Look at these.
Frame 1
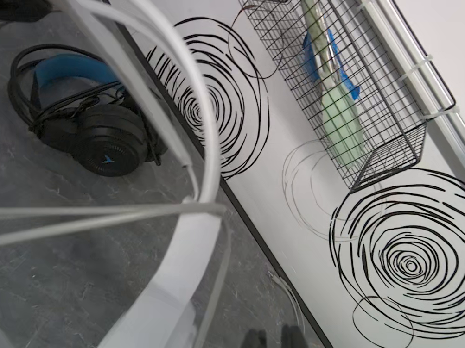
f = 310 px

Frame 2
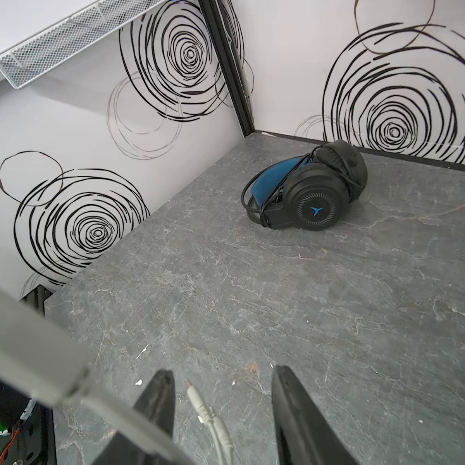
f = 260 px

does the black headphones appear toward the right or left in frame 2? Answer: right
